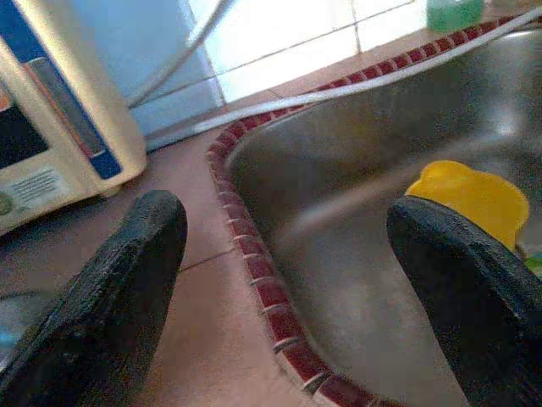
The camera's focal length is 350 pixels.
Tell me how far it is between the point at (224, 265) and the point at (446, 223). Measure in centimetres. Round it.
Approximately 14 cm

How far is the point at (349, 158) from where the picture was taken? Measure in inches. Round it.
Approximately 16 in

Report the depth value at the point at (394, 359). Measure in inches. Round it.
Approximately 11 in

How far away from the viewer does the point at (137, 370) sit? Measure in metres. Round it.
Approximately 0.07 m

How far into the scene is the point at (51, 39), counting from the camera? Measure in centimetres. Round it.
Approximately 21 cm

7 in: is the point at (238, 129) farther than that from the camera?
Yes

